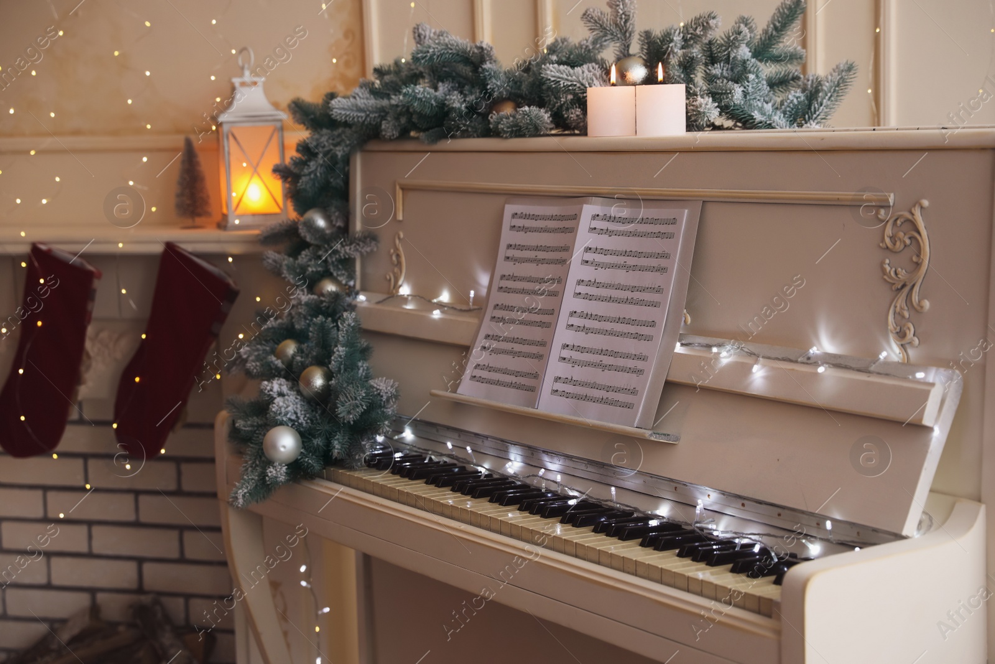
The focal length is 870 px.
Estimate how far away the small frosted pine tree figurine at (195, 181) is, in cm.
265.8
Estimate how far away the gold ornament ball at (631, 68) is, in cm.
173.1
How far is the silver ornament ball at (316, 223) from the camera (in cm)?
205.9
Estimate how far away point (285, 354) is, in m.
1.917
